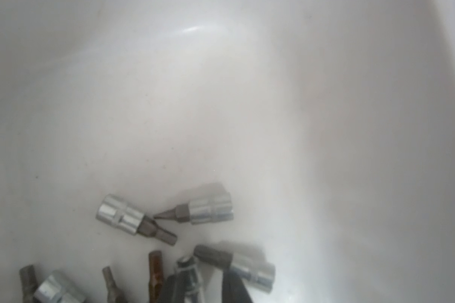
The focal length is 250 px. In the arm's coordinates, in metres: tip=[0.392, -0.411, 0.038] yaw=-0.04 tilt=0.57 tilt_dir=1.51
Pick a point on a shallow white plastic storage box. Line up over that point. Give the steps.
Shallow white plastic storage box: pixel (149, 55)
Where the gripper would land: (205, 264)
Gap right in the picture ~ -0.027 m
Gap up in the picture ~ 0.088 m
Picture right, in the arm's axes = (cos(yaw), sin(yaw)) = (cos(-0.04), sin(-0.04)) = (0.999, -0.040)
Picture up, in the arm's axes = (-sin(yaw), cos(yaw)) = (0.040, 0.999)
Move = gap right * picture right + gap up * picture up = -0.027 * (0.999, -0.040) + 0.088 * (0.040, 0.999) = (-0.023, 0.089) m
Goal = tip + move = (0.392, -0.411) + (-0.023, 0.089) = (0.369, -0.322) m
Length of the move = sqrt((-0.023)**2 + 0.089**2) = 0.092 m
Lined up to begin with (within 0.02 m)? 0.092 >= 0.02, so no
